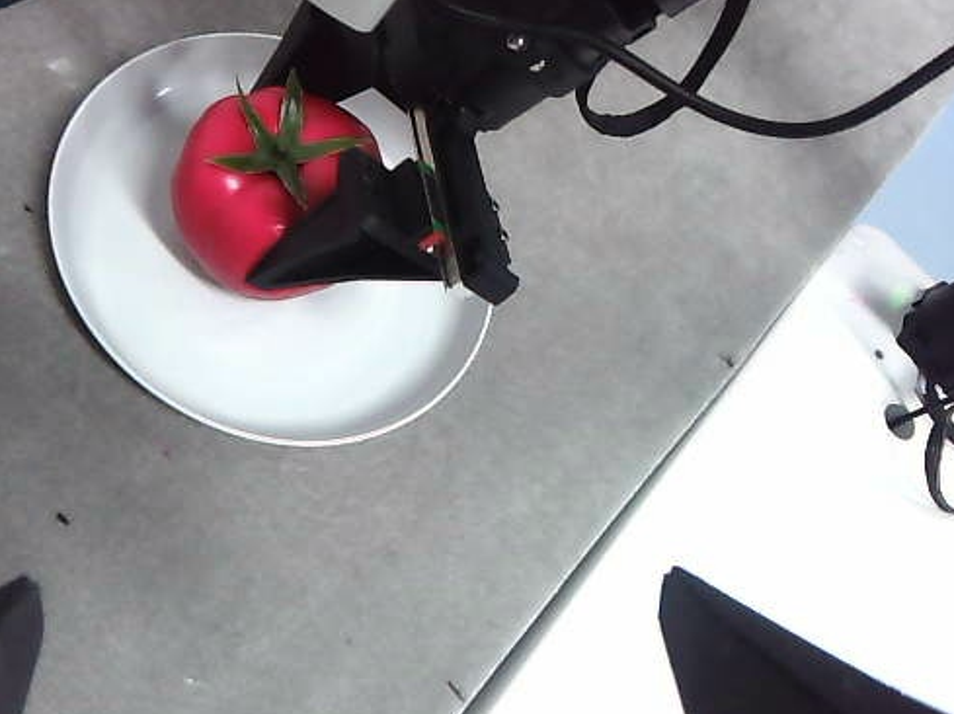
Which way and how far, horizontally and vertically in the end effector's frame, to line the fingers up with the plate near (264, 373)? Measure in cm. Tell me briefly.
Shift 3.7 cm to the left and 4.8 cm down.
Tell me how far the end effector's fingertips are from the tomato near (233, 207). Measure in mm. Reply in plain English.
Straight-line range from the fingertips to the tomato near (233, 207): 209 mm.
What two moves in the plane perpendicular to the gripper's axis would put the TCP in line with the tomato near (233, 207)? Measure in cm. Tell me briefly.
Move 4.3 cm to the left and 2.1 cm up.
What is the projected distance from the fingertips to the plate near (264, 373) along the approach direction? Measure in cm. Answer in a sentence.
Along the tool axis, the plate near (264, 373) sits beyond the tool tip by 22.5 cm.
